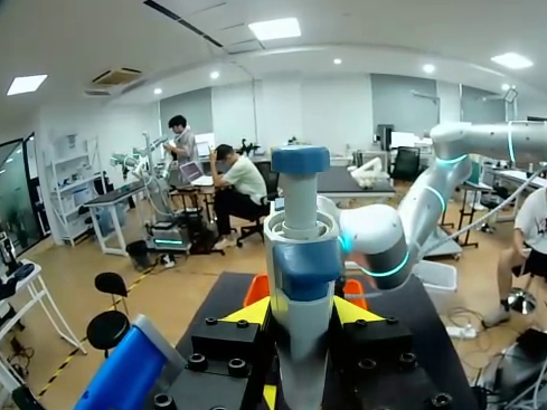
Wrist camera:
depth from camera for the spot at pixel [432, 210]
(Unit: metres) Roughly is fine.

About 0.4m.

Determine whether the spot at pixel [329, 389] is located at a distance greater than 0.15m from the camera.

Yes.

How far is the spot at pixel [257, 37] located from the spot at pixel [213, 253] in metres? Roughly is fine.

About 2.8m.

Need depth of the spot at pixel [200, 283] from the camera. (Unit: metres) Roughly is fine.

About 2.0m.

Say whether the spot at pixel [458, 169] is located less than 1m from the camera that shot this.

Yes.

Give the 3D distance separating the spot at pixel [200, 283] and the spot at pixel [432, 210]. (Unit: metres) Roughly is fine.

About 2.0m.

